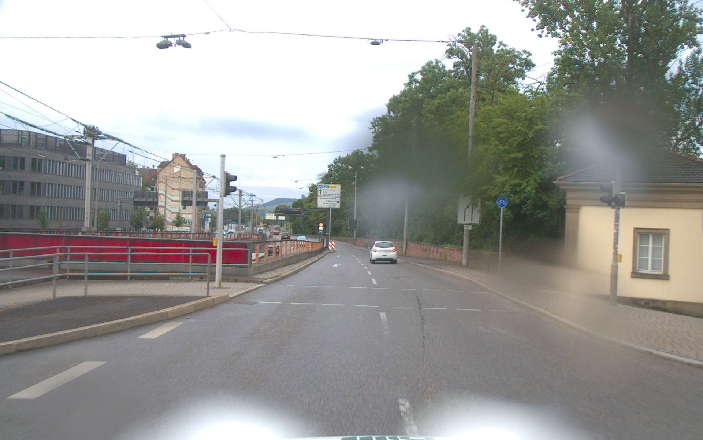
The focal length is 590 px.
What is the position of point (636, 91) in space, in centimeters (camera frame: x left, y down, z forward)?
(-1832, -781, 3873)

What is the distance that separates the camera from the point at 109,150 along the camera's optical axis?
3857 cm

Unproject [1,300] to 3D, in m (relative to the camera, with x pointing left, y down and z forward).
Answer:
(7.71, 1.73, 12.82)

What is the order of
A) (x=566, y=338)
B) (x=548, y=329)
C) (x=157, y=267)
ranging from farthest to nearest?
(x=157, y=267)
(x=548, y=329)
(x=566, y=338)

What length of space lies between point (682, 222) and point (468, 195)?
1028 centimetres

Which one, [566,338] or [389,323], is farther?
[389,323]

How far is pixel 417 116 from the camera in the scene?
2413 inches

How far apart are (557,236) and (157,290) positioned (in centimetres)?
1998

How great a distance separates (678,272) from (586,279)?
10.3 ft

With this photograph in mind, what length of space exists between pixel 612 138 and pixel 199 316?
105 ft

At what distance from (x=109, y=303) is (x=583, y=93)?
29.3 metres

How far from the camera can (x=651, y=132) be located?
1465 inches

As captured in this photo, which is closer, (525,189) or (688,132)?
(525,189)

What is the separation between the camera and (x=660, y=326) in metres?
9.87

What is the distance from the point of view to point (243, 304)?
12.5 m

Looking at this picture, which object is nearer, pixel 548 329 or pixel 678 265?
pixel 548 329

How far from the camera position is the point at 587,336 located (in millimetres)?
8991

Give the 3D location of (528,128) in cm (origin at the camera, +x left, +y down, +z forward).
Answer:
(-830, -404, 2856)

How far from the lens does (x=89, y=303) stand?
12213 millimetres

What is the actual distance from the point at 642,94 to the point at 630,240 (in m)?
19.3

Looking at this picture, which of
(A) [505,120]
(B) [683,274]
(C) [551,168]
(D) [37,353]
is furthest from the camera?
(A) [505,120]

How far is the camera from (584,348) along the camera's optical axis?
784 centimetres

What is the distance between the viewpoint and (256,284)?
57.6 feet
